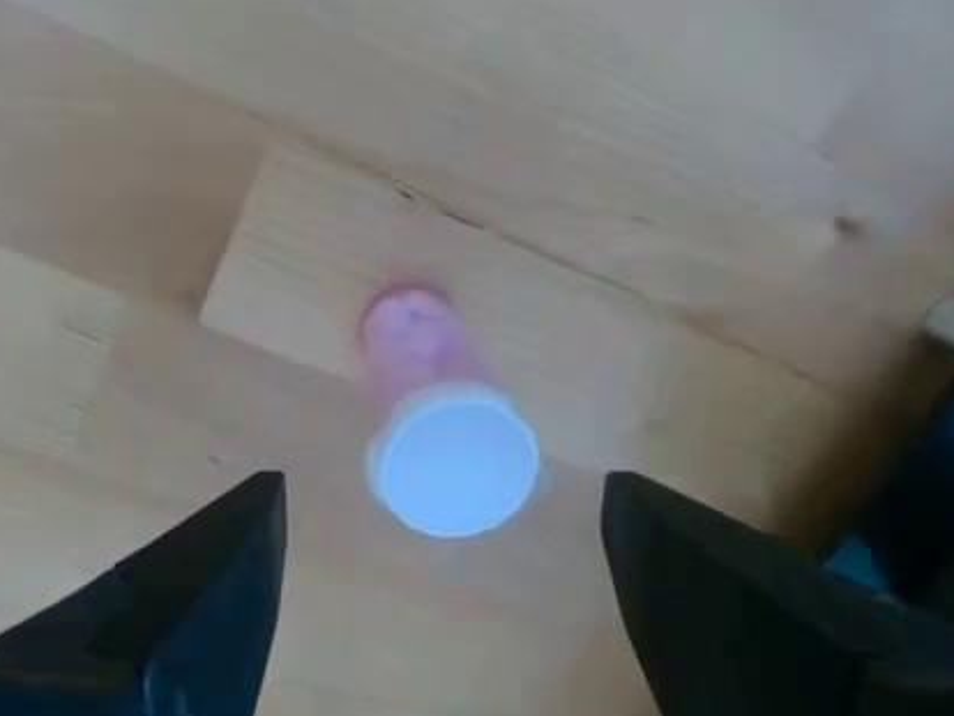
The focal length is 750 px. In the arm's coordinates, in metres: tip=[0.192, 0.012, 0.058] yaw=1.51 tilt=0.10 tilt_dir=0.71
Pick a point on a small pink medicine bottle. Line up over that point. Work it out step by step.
Small pink medicine bottle: at (455, 450)
Spot straight below the gripper: (451, 455)
Error right in the image ≈ 0.001 m
Error up in the image ≈ 0.000 m
Image right, in the arm's axes = (cos(yaw), sin(yaw)) = (cos(1.51), sin(1.51)) = (0.061, 0.998)
Image up, in the arm's axes = (-sin(yaw), cos(yaw)) = (-0.998, 0.061)
Move = error right × image right + error up × image up = 0.001 × (0.061, 0.998) + 0.000 × (-0.998, 0.061) = (0.000, 0.001) m
Target = tip + move = (0.192, 0.012) + (0.000, 0.001) = (0.192, 0.013) m
Distance to move = √(0.000² + 0.001²) = 0.001 m
Already lined up (within 0.02 m)? 0.001 < 0.02, so yes
